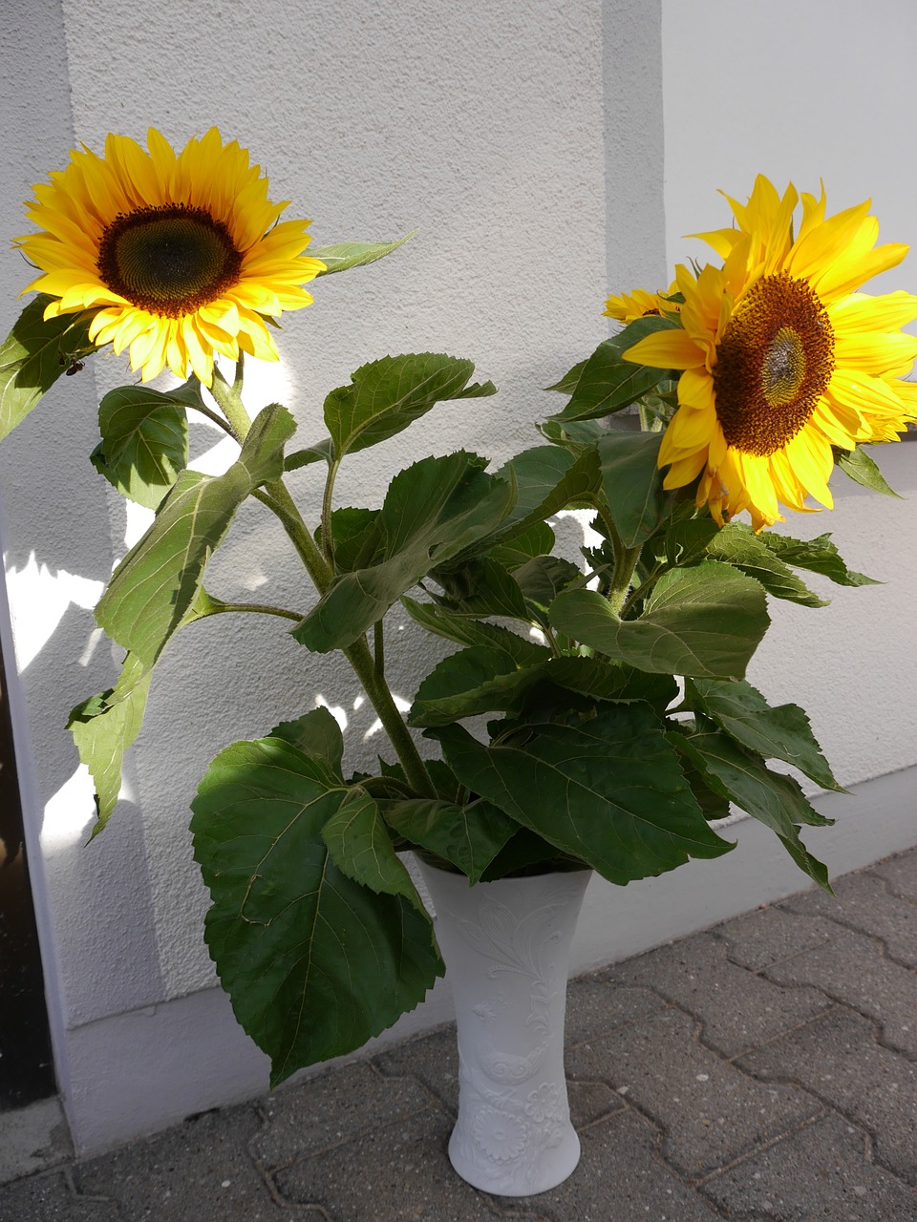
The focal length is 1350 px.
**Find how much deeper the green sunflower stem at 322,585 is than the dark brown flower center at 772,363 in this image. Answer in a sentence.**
Taking the dark brown flower center at 772,363 as the reference, the green sunflower stem at 322,585 is farther away by 5.2 in.

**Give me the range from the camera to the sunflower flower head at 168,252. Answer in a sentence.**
The depth of the sunflower flower head at 168,252 is 35.2 in.

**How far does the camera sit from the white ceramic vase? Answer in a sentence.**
The white ceramic vase has a depth from the camera of 44.4 in.

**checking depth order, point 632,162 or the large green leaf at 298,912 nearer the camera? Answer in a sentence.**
Between point 632,162 and the large green leaf at 298,912, the one closer to the camera is the large green leaf at 298,912.

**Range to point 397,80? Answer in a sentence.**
Measured from the camera, point 397,80 is 51.3 in away.

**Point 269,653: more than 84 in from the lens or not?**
no

